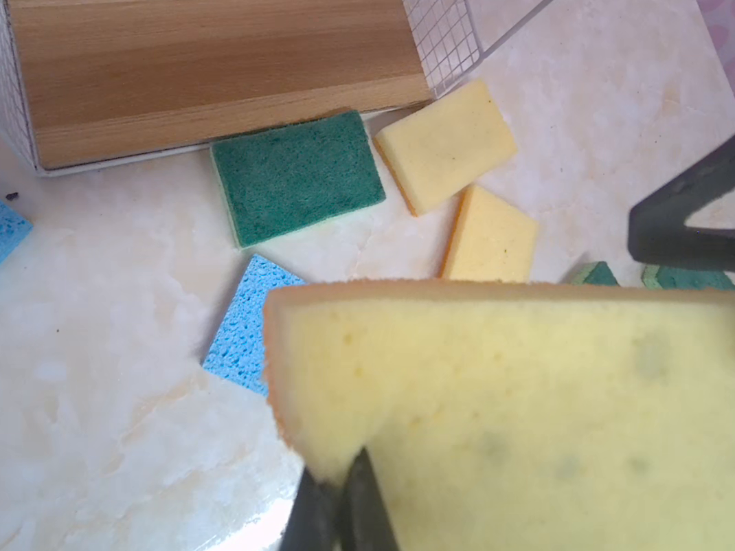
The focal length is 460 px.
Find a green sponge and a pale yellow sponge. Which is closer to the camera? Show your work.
Green sponge: pixel (299, 172), depth ≈ 32.7 cm
Pale yellow sponge: pixel (582, 427), depth ≈ 9.0 cm
Compare the depths: 9.0 < 32.7
Answer: pale yellow sponge
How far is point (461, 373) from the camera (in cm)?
8.5
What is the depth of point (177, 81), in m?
0.316
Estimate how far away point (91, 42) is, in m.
0.301
